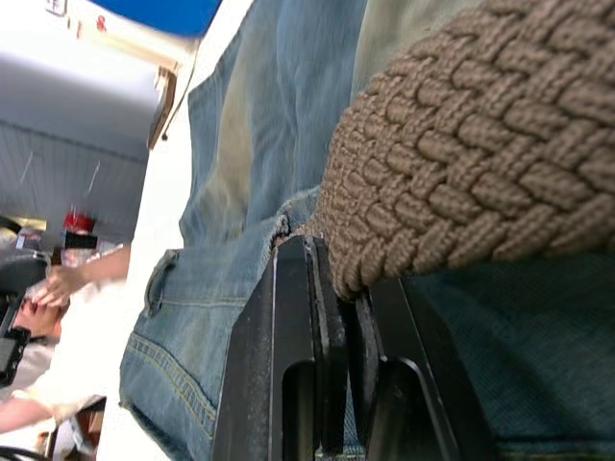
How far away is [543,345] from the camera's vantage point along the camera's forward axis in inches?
3.17

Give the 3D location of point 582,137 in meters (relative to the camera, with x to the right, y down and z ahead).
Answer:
(0.037, -0.012, 0.050)

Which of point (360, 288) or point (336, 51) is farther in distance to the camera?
point (336, 51)

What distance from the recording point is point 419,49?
0.065 m

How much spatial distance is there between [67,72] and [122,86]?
0.119 meters

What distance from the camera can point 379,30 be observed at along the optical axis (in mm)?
143

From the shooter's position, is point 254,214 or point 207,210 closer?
point 254,214

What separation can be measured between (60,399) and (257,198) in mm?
1153

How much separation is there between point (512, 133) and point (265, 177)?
6.81 inches

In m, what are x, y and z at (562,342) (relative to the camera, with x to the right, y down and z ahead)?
(0.055, 0.025, 0.079)

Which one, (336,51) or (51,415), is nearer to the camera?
(336,51)

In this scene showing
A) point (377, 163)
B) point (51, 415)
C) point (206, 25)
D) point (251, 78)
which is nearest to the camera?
point (377, 163)

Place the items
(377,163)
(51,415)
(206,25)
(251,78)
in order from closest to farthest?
(377,163) → (251,78) → (206,25) → (51,415)

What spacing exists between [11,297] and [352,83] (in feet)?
0.813

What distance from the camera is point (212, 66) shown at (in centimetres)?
45.0

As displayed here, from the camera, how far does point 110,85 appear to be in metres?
0.876

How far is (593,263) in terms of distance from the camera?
0.074 m

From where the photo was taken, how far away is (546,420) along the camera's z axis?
7.7 cm

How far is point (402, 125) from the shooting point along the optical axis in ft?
0.204

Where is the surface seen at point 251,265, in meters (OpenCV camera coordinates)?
(-0.029, 0.020, 0.194)

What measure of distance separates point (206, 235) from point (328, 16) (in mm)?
188

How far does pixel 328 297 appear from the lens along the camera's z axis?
0.067 metres

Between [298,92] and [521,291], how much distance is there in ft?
0.468
